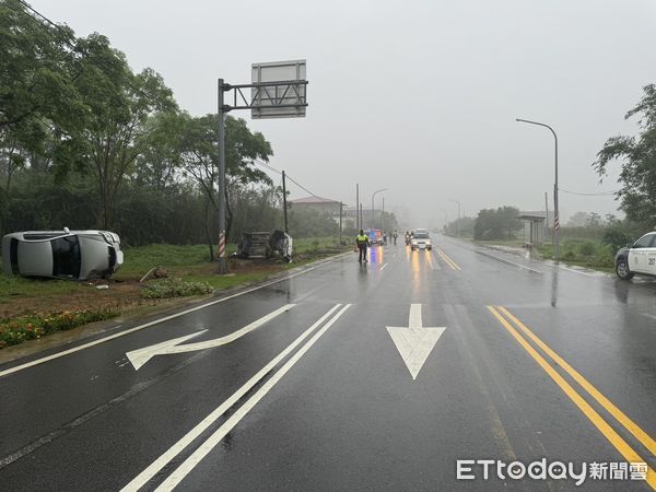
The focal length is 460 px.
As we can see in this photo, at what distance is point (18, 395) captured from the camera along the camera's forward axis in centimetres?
493

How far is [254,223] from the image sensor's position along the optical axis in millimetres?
45781

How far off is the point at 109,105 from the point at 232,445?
52.0ft

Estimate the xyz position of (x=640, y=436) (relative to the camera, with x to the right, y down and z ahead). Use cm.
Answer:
(257, 157, 376)

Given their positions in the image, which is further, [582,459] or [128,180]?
[128,180]

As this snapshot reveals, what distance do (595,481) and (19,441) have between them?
14.6 ft

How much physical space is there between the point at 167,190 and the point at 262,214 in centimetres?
1050

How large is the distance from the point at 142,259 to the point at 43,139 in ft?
41.9

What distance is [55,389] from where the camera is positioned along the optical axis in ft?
16.7

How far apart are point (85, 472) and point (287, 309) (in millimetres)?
7087

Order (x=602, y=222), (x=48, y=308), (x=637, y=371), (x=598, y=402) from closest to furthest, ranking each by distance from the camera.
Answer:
(x=598, y=402) → (x=637, y=371) → (x=48, y=308) → (x=602, y=222)

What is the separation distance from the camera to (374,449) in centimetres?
355

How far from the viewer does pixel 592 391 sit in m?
4.80

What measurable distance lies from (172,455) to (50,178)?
33.3 meters

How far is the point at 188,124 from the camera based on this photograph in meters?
25.3

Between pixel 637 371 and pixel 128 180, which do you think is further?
pixel 128 180

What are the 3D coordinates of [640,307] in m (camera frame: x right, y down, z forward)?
(6.94, 1.37, 10.15)

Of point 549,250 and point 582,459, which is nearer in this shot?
point 582,459

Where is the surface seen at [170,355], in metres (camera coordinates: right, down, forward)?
(-2.24, 1.56, 6.46)

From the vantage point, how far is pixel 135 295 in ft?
41.7

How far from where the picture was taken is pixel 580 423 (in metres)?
4.01

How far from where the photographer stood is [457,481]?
123 inches

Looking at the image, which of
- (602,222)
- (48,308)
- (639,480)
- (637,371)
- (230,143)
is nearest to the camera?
(639,480)
